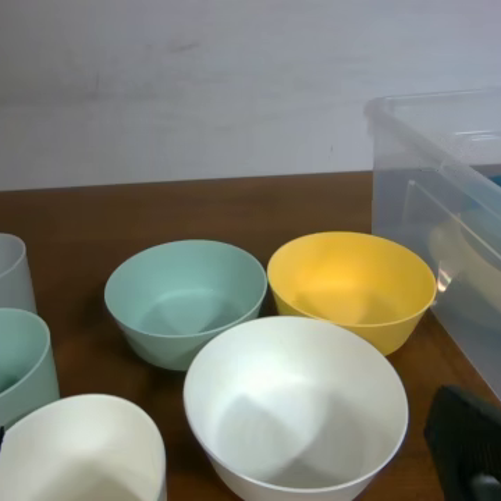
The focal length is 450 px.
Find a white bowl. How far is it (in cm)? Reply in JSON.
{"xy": [297, 401], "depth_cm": 28.2}
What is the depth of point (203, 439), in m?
0.240
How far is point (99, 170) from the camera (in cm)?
61.7
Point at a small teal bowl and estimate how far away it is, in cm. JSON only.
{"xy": [185, 290], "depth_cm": 39.3}
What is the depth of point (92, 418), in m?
0.230
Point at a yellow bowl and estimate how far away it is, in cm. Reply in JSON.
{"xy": [350, 280], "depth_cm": 39.0}
